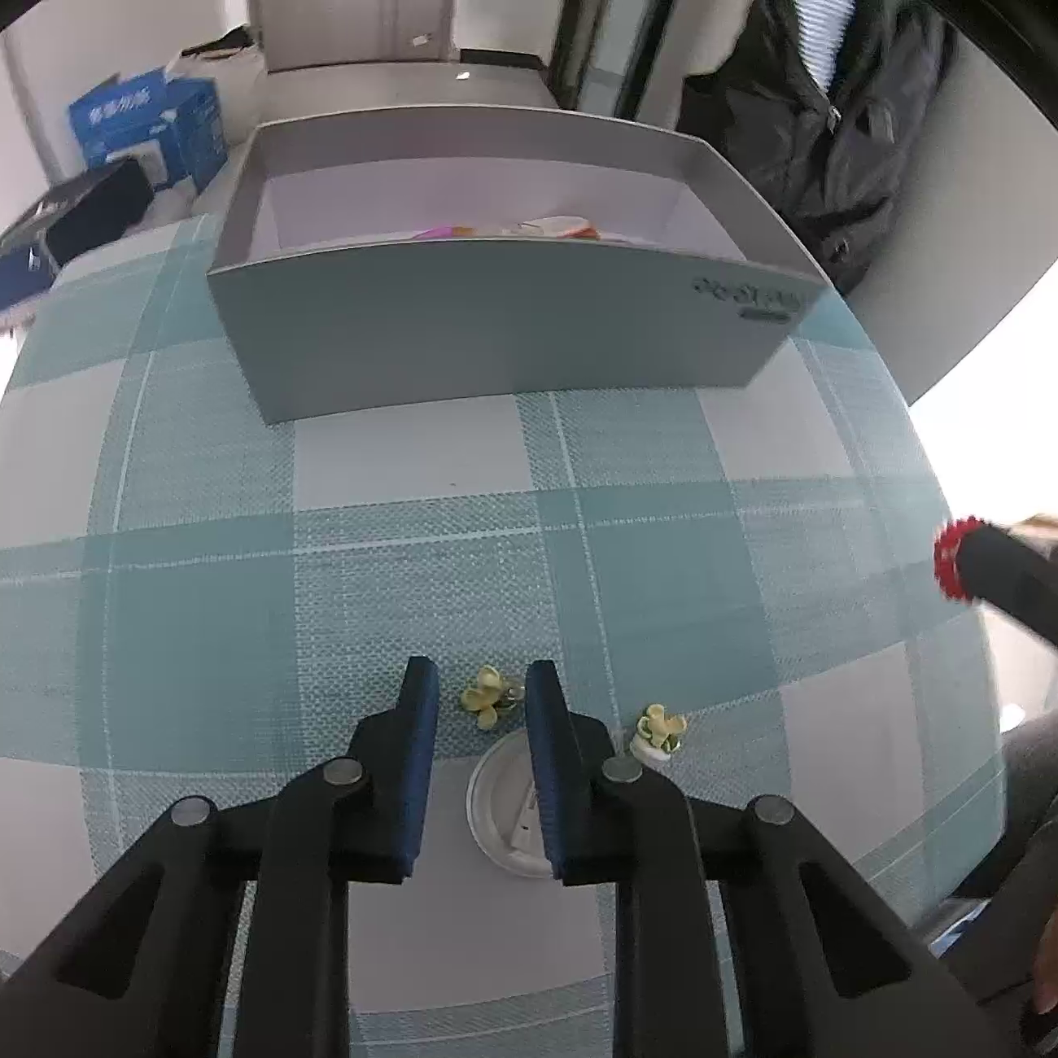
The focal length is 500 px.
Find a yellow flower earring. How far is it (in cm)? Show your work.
Position in the image: (489, 697)
Edges: (470, 715), (506, 678)
Span in pixels = sqrt((506 - 470)^2 + (715 - 678)^2) = 52 px
Physical span ≈ 1.3 cm
Distance from the camera = focal length * physical span / span in pixels = 500 * 1.3 / 52 = 12.5 cm
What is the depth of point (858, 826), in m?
0.120
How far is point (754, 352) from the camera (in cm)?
14.9
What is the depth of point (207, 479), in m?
0.136
